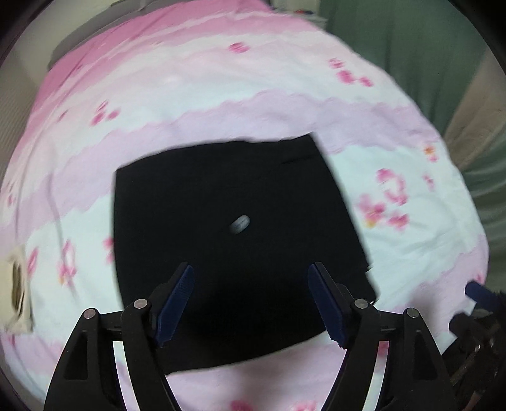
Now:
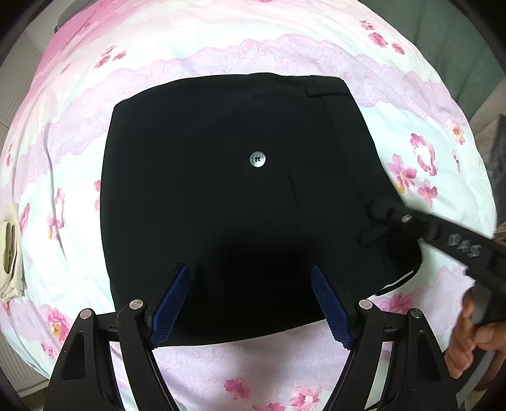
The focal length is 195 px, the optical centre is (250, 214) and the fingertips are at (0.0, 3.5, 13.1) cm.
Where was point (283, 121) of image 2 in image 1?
[259, 185]
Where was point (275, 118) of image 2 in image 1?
[252, 183]
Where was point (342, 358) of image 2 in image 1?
[333, 375]
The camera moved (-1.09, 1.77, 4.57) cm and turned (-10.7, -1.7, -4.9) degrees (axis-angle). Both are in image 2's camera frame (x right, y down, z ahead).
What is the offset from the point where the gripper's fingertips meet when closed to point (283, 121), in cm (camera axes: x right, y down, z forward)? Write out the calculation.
In image 1: (259, 185)
Lens distortion: too large to triangulate
Depth ≈ 18.2 cm
Right of the camera ≈ 3.5 cm
Down from the camera ≈ -9.5 cm
Offset = (right, down, depth) - fingertips = (3.5, -9.5, 18.2) - (0.0, 3.5, 13.1) = (3.5, -13.0, 5.1) cm
Would the fingertips close on that exact spot? no
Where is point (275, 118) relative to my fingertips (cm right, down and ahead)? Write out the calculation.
In image 1: (252, 183)
Lens distortion: too large to triangulate
Depth ≈ 18.2 cm
Right of the camera ≈ 2.7 cm
Down from the camera ≈ -9.9 cm
Offset = (right, down, depth) - fingertips = (2.7, -9.9, 18.2) - (0.0, 3.5, 13.1) = (2.7, -13.4, 5.1) cm
Would the fingertips close on that exact spot? no
